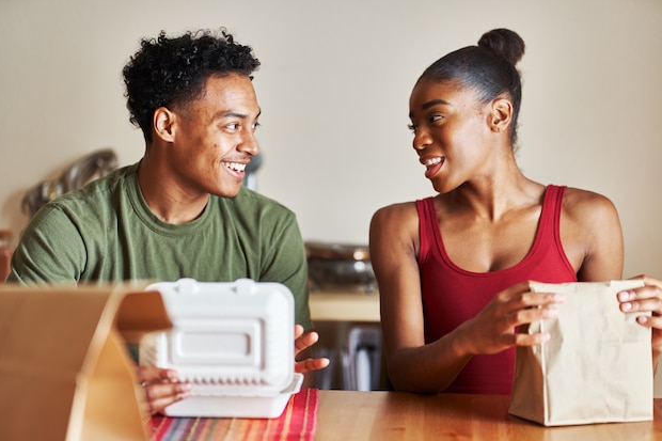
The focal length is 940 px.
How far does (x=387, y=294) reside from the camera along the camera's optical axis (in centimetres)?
180

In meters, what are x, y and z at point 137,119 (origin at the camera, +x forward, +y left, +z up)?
(2.08, 0.43, 0.22)

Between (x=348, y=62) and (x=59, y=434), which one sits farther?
(x=348, y=62)

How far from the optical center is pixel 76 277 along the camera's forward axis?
5.99 ft

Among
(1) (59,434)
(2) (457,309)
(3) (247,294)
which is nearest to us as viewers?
(1) (59,434)

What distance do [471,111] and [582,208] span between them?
0.28m

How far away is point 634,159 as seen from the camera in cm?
342

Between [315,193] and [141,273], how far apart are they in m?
1.75

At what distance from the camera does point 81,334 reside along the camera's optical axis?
2.78 ft

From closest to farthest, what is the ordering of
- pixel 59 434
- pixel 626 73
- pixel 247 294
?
pixel 59 434, pixel 247 294, pixel 626 73

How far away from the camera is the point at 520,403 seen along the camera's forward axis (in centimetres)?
134

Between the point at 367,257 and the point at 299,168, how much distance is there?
0.53 meters

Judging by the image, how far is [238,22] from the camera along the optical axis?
3604 mm

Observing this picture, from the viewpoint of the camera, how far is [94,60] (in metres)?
3.67

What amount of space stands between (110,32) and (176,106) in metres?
1.83

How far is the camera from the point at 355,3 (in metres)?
3.52

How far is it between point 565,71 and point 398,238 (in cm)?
186

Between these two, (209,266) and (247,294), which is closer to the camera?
(247,294)

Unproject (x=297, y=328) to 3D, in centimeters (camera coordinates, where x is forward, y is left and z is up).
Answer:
(142, 5, -16)

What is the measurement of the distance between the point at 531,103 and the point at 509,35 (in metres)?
1.58

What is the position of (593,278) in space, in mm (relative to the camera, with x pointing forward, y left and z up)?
(1778, -494, -109)

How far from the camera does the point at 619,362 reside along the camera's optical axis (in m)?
1.32

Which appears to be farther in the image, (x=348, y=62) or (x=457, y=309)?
(x=348, y=62)
